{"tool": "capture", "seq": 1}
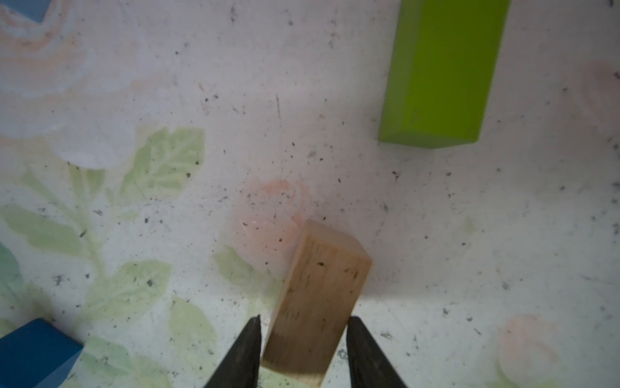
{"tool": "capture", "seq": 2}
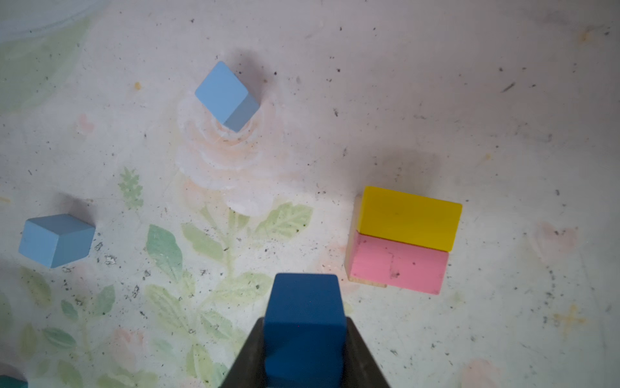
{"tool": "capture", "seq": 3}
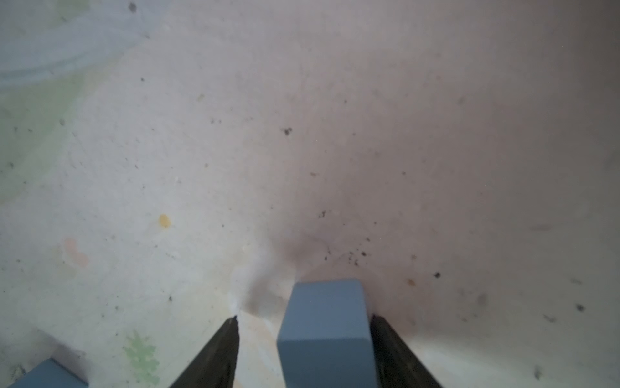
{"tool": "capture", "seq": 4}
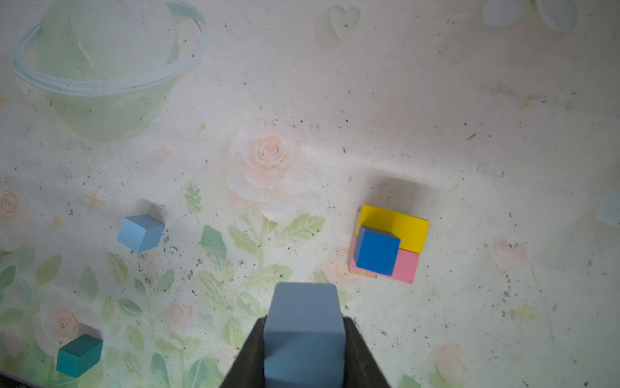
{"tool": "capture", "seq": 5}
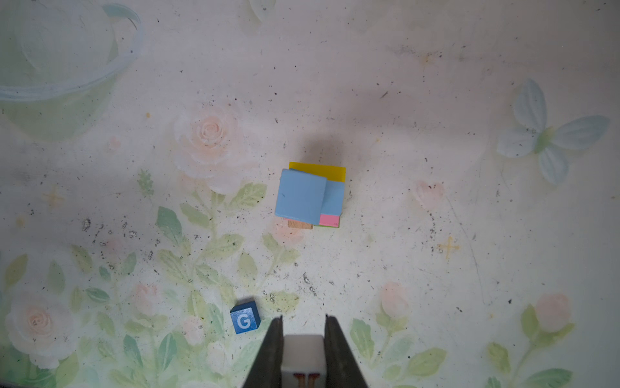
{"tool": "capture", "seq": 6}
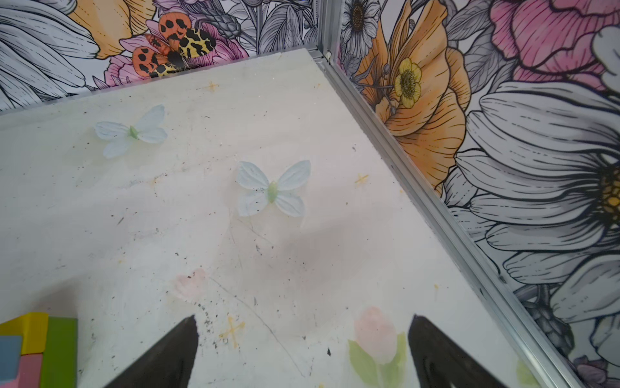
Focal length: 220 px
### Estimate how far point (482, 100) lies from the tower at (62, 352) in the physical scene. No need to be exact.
It comes to 48 cm.

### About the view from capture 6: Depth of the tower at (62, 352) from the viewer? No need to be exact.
It's about 19 cm away.

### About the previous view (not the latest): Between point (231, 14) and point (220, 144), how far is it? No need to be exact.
About 15 cm apart.

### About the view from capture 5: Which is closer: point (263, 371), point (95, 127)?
Point (263, 371) sits closer.

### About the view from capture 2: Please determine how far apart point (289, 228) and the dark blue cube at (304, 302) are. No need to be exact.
It's about 11 cm.

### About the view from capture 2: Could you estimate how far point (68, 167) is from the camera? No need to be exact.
Looks like 20 cm.

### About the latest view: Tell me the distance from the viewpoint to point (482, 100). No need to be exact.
Roughly 25 cm.

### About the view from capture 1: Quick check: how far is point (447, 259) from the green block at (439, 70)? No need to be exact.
Approximately 9 cm.

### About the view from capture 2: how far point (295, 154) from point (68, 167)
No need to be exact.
They're about 21 cm apart.

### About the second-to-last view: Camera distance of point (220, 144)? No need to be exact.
Roughly 28 cm.

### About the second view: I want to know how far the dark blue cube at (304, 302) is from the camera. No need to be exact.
I'd say 9 cm.

